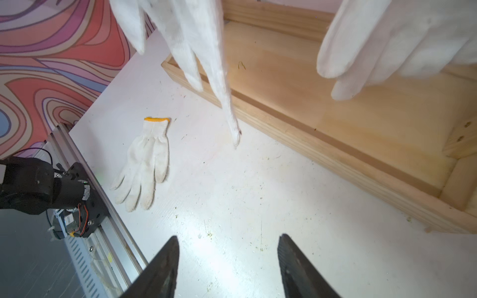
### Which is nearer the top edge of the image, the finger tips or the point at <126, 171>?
the point at <126, 171>

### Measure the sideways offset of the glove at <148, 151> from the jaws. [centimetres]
19.7 centimetres left

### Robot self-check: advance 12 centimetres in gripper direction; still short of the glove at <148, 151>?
yes

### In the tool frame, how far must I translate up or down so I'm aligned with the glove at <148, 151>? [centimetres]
9.4 centimetres down

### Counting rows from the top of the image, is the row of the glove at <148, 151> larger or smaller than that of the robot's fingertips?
smaller

